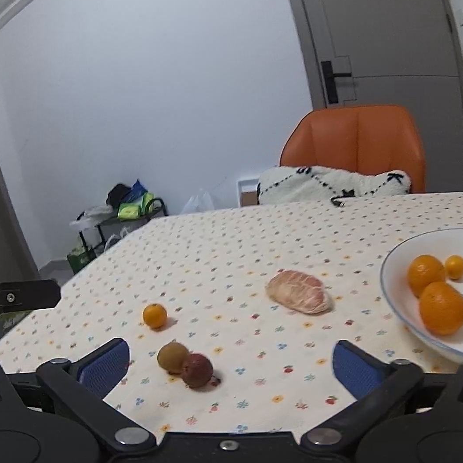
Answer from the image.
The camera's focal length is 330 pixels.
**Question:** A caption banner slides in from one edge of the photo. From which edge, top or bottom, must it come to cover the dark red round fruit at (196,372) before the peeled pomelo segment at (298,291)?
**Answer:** bottom

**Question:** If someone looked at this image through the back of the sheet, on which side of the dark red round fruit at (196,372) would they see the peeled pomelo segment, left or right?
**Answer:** left

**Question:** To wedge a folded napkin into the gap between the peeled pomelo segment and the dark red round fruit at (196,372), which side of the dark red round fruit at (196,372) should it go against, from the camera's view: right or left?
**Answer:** right

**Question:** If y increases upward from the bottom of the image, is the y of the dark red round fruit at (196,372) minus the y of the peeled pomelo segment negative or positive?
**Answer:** negative

